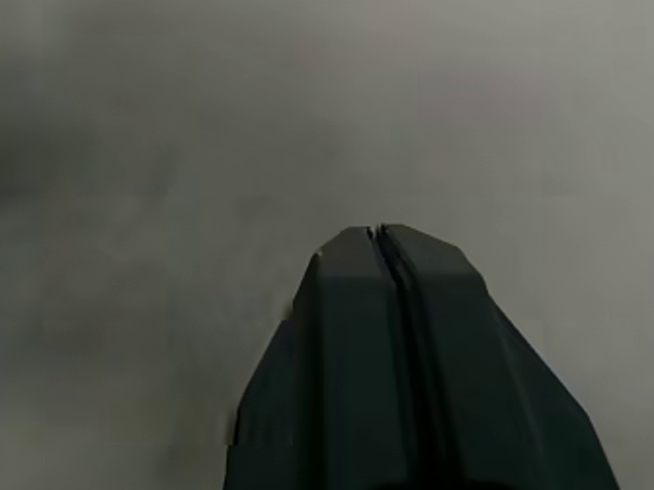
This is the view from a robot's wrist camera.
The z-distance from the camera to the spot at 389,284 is 3 in.
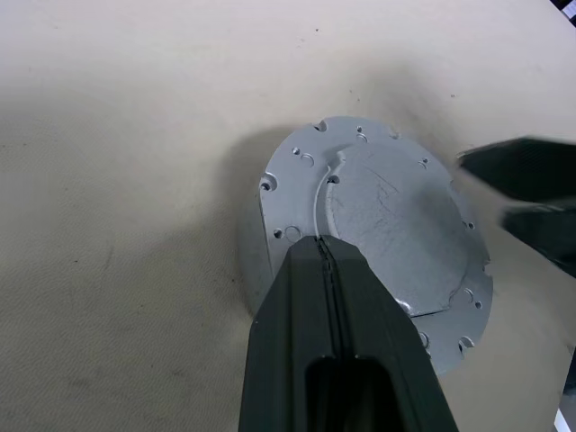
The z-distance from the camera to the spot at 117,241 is 4 in.
